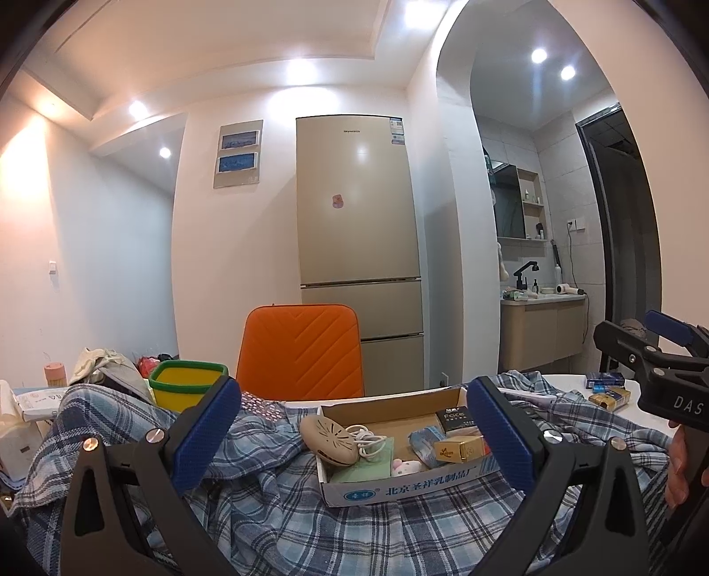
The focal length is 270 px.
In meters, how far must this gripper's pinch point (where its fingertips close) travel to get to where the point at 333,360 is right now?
0.57

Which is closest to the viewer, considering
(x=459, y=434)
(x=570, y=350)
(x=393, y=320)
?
(x=459, y=434)

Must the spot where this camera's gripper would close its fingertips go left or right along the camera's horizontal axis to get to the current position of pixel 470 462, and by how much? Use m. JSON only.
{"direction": "right", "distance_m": 0.123}

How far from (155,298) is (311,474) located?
134.82 inches

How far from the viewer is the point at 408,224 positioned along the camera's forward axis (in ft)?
3.81

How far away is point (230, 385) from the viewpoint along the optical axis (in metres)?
0.10

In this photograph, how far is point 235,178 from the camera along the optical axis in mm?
1537

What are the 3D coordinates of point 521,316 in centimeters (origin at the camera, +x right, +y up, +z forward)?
(92.9, -9.7, 131.1)

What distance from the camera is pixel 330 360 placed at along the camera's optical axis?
2.253 feet

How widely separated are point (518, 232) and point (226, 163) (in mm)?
2130

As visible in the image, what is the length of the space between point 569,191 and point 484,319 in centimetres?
143.6

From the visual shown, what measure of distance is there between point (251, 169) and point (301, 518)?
5.985 ft

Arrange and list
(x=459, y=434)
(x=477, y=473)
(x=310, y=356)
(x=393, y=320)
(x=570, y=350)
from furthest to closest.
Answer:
1. (x=570, y=350)
2. (x=393, y=320)
3. (x=310, y=356)
4. (x=459, y=434)
5. (x=477, y=473)

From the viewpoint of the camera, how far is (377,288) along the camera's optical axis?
1152 mm

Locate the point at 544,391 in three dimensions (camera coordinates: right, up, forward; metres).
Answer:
(0.358, -0.173, 0.402)

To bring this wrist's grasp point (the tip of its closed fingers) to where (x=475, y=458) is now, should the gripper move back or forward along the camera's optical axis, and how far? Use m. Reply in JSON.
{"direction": "forward", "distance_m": 0.089}

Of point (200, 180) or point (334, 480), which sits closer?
point (334, 480)

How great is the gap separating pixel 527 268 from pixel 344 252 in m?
1.44

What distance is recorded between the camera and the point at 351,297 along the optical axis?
1141mm

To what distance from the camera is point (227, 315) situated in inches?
62.23

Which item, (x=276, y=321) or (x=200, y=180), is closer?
(x=276, y=321)

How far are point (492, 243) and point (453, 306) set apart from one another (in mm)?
399

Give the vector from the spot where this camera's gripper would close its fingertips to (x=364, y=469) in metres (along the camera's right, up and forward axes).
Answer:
(0.011, -0.150, 0.124)

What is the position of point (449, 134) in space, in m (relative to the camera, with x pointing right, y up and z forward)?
(0.527, 0.909, 1.244)

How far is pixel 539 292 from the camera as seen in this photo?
1.76 meters

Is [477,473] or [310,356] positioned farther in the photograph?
[310,356]

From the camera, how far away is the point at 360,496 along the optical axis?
22.1 centimetres
